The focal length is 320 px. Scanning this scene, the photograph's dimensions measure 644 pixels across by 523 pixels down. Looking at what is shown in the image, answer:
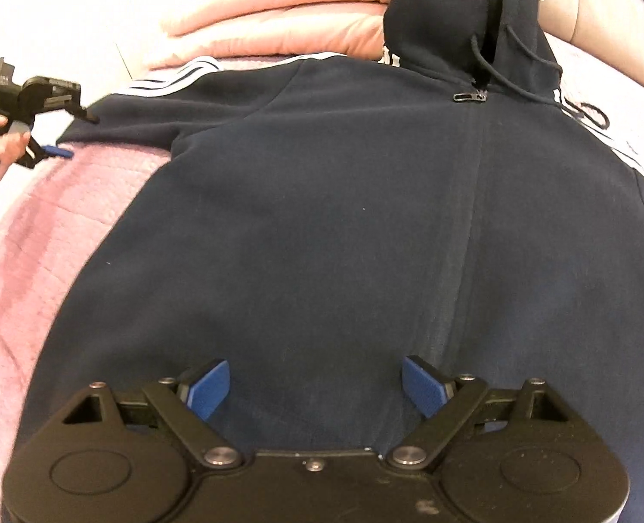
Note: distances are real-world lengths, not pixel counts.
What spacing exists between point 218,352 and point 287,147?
0.532ft

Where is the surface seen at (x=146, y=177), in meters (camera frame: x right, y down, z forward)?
(-0.163, -0.081, 0.257)

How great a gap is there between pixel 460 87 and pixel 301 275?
0.279 meters

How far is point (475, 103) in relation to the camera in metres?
0.266

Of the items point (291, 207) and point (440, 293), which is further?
point (291, 207)

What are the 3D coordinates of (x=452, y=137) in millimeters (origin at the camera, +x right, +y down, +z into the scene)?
(107, -103, 233)

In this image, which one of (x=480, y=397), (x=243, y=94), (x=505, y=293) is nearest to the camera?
(x=480, y=397)

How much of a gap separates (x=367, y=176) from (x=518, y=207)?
110mm

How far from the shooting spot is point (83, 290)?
7.11 inches

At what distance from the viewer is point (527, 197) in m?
0.193

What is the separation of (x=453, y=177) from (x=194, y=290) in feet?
0.616

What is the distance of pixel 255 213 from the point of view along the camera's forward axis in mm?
201

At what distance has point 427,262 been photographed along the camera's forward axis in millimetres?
171

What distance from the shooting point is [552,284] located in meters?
0.155

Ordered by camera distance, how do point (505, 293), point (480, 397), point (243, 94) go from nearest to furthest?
point (480, 397)
point (505, 293)
point (243, 94)

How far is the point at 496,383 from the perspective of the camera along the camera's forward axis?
12.9 cm

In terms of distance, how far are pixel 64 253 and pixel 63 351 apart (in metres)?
0.114

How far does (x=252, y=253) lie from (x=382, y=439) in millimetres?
124

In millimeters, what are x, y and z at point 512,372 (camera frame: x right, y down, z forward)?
(95, 54, 130)

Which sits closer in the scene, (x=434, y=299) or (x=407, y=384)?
(x=407, y=384)

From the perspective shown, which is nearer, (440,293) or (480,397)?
(480,397)

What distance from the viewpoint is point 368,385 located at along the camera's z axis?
136 mm

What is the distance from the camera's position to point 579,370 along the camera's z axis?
12.3cm
